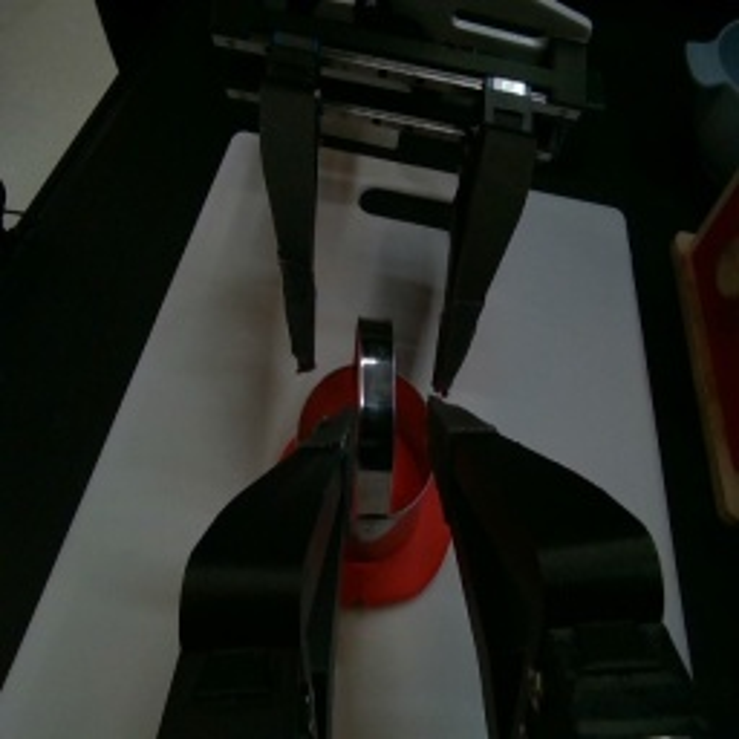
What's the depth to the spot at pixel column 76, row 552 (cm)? 20.0 centimeters
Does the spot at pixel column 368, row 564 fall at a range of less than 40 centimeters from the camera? yes
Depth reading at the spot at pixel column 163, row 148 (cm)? 32.7 centimeters
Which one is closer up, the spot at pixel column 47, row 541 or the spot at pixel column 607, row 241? the spot at pixel column 47, row 541
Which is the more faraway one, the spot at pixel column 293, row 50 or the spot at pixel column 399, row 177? the spot at pixel column 399, row 177
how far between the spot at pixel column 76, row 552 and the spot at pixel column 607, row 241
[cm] 33.6 centimeters
